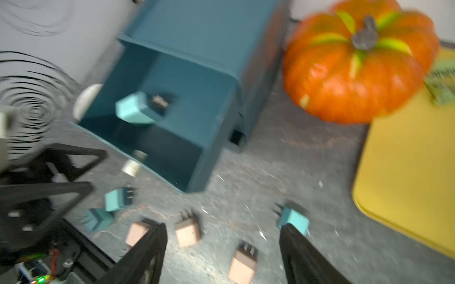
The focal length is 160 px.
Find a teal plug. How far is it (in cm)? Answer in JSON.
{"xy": [119, 197], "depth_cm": 36.3}
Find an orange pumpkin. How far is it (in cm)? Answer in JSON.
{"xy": [361, 54], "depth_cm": 25.0}
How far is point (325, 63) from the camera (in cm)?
26.0
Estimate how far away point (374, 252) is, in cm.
27.3
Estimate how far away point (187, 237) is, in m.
0.31
